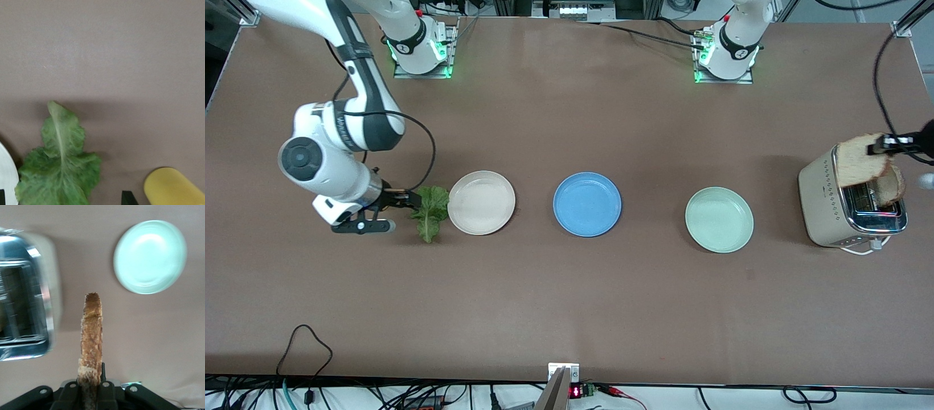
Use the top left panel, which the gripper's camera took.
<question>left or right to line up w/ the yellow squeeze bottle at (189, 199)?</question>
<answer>right</answer>
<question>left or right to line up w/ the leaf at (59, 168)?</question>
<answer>left</answer>
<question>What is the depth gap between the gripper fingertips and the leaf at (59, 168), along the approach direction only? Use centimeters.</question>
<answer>11.7</answer>
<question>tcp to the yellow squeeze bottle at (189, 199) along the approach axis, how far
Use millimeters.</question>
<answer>51</answer>
